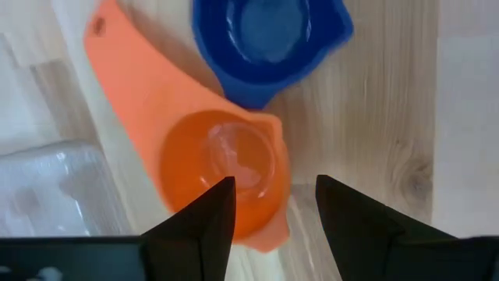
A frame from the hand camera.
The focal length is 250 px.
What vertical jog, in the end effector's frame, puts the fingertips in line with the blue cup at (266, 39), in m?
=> Move 0.06 metres up.
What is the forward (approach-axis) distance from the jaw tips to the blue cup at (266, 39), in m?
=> 0.02 metres more.
